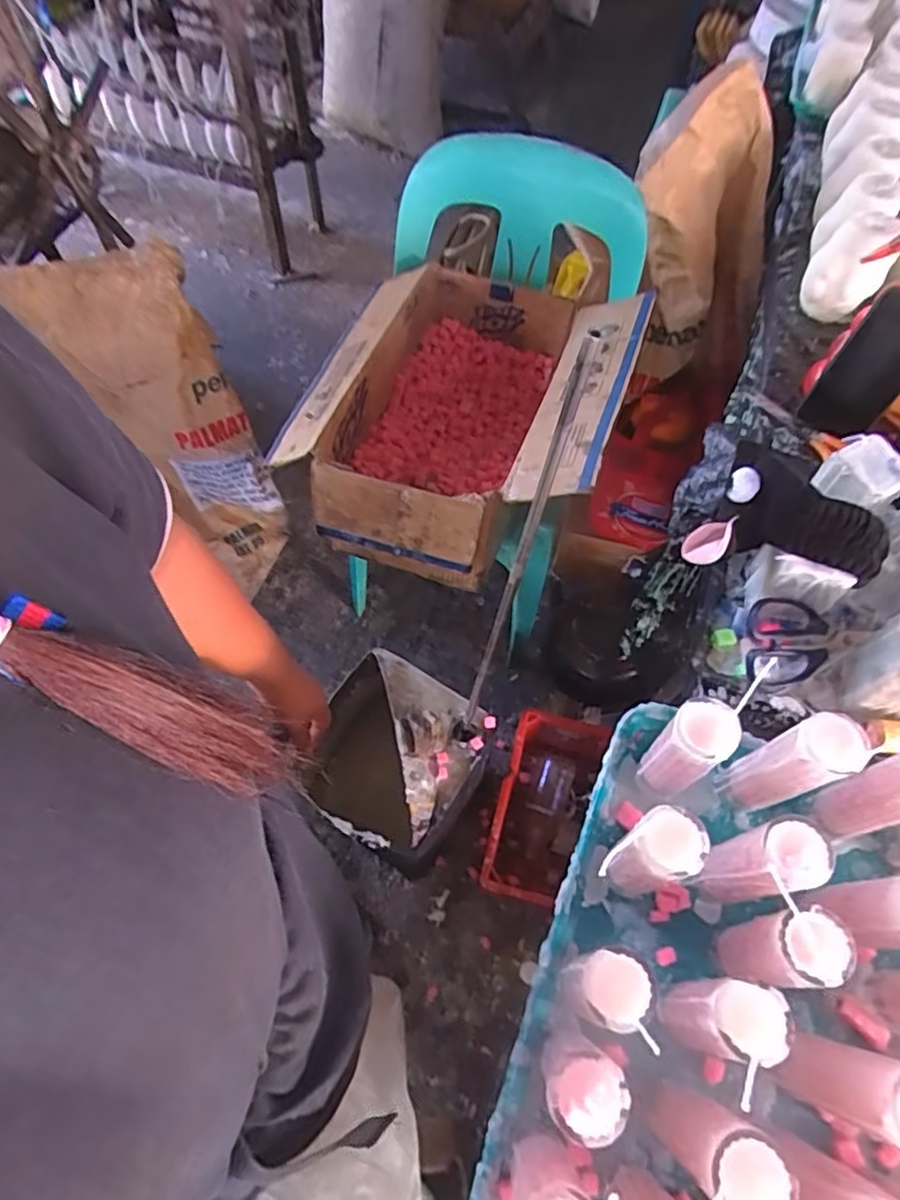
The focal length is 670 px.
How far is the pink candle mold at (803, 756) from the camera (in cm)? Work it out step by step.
Edge pixels: (721, 792), (865, 730)
Actual size ~ 11.9 cm
Apparent size = sqrt((865 - 721)**2 + (792 - 730)**2) = 157 px
Distance = focal length * actual size / apparent size = 670 * 11.9 / 157 = 50.8 cm
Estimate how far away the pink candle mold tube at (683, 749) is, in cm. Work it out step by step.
Edge pixels: (725, 704), (657, 794)
Actual size ~ 8.5 cm
Apparent size = sqrt((725 - 657)**2 + (794 - 704)**2) = 113 px
Distance = focal length * actual size / apparent size = 670 * 8.5 / 113 = 50.4 cm
